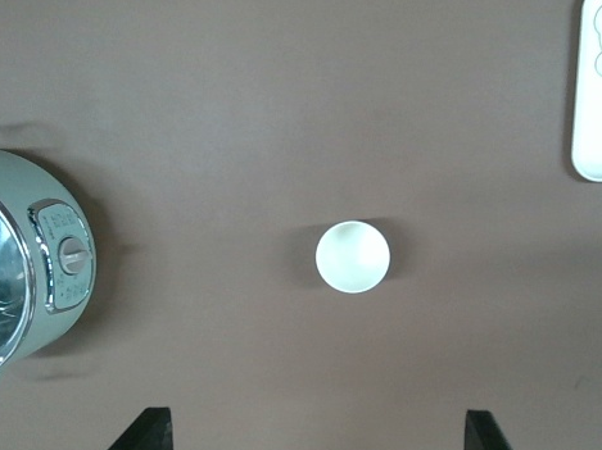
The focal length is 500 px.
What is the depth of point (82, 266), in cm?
54.4
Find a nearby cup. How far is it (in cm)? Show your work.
Location: (352, 258)
Opposite edges: (316, 259), (390, 254)
Apparent span = √((390 − 316)² + (259 − 254)²) = 74 px
True span ≈ 7.7 cm
Depth = focal length × true span ÷ apparent span = 500 × 7.7 ÷ 74 = 52.0 cm
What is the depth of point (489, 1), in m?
0.551
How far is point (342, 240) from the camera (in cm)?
51.8
